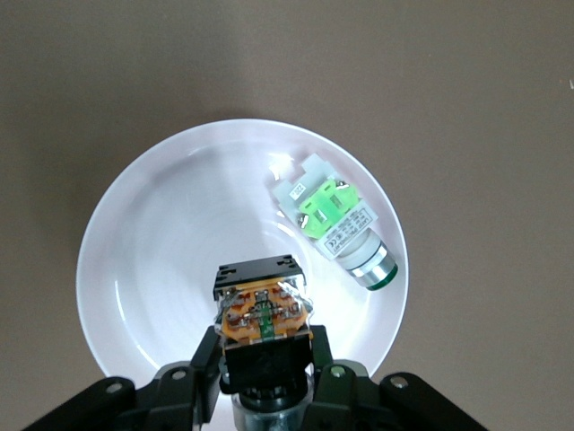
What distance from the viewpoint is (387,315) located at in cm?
21.3

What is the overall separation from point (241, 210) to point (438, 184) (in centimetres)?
12.7

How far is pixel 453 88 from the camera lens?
21.7 cm

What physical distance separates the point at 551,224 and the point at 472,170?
74 millimetres

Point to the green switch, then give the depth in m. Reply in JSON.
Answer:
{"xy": [336, 224], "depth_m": 0.185}

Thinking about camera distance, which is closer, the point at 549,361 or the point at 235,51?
the point at 235,51

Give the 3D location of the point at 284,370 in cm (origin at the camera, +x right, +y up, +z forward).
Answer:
(-0.2, -5.7, 12.8)

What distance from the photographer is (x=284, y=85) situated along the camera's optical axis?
0.201 meters

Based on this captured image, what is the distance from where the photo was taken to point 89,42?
183 mm

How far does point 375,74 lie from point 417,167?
0.063m

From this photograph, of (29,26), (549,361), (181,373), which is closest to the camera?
(181,373)

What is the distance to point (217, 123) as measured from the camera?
18.2 centimetres

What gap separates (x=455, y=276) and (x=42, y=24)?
28.3 centimetres

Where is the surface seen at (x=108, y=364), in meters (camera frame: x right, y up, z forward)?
(-0.100, -0.081, 0.189)

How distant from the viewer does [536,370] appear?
0.252m

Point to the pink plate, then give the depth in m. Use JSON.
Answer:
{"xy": [160, 259], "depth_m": 0.200}

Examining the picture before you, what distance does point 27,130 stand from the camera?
183 mm

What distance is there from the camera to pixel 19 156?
184mm

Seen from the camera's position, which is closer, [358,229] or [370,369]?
[358,229]

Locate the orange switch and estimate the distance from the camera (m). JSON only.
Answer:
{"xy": [264, 310], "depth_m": 0.129}
